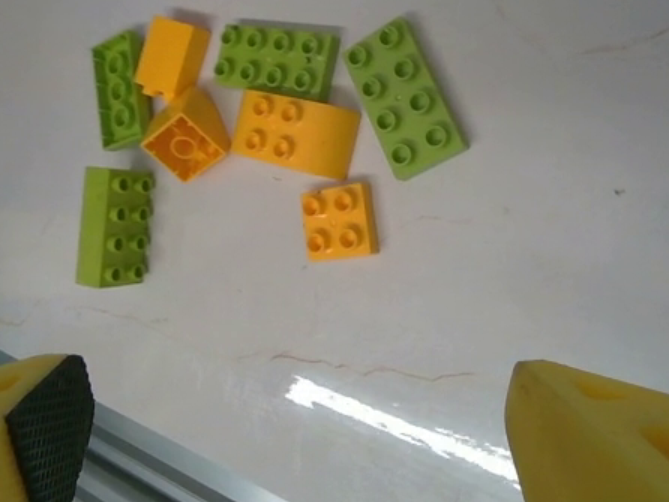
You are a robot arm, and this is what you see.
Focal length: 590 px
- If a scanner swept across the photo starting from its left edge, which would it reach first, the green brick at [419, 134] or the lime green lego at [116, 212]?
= the lime green lego
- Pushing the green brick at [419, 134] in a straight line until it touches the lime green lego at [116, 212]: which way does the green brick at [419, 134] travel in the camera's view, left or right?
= left
